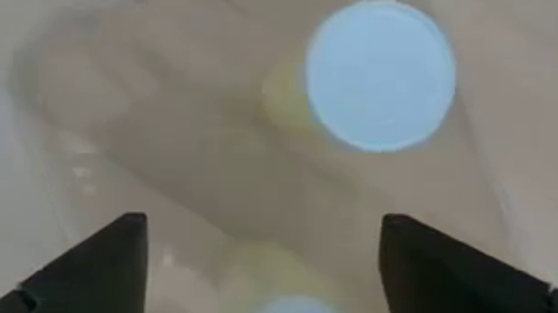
Q1. Taking depth into account, what's the distance between the spot at pixel [122, 199] and the spot at pixel [529, 256] (millimeters)? Leave out the unit.
A1. 124

Q2. Work out how far the spot at pixel [116, 240] is from the camera's viewpoint. (Unit: millimeters) Leave out the unit.
A2. 90

Q3. Order the spot at pixel [372, 72] and the spot at pixel [242, 199] by distance to the camera: which is closest?
A3. spot at pixel [372, 72]

Q4. What's the camera depth reading for the spot at pixel [470, 2] (millimeters)? Leave out the unit.
A4. 185

Q5. How much distance lies between the spot at pixel [527, 238] and the spot at pixel [372, 72], point to point (millimeters)? Leave out the unit.
A5. 115

Q6. How far away does the spot at pixel [527, 238] sit from the point where this was shot (millimeters)? Leave out the unit.
A6. 192

